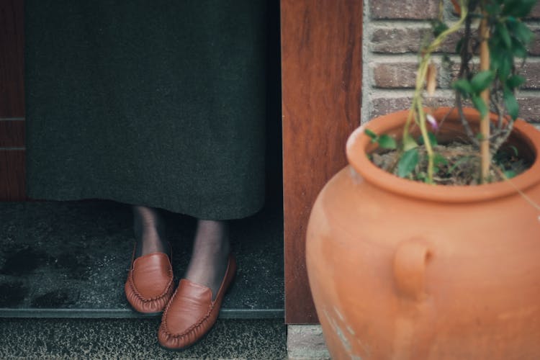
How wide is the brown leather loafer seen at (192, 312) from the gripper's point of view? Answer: about 0.3 feet
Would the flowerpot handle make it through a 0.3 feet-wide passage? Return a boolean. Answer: true
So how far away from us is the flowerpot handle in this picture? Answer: about 4.3 feet
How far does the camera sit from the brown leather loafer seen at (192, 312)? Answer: about 6.0 feet
